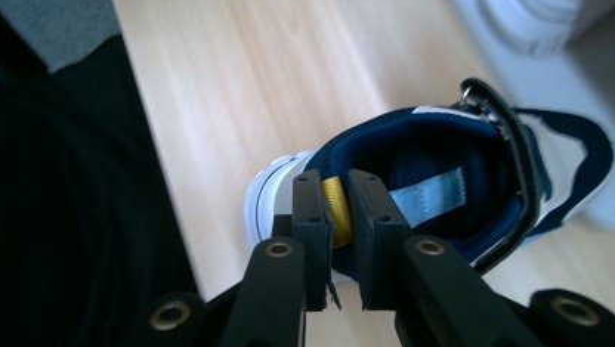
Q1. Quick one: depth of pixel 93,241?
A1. around 250mm

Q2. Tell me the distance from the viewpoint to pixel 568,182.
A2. around 160mm

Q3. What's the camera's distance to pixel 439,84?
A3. around 243mm

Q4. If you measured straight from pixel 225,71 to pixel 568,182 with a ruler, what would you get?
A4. around 224mm

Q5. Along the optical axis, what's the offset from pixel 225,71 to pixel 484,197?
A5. around -115mm

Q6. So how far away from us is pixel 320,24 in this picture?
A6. around 251mm

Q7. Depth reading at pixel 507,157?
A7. around 118mm

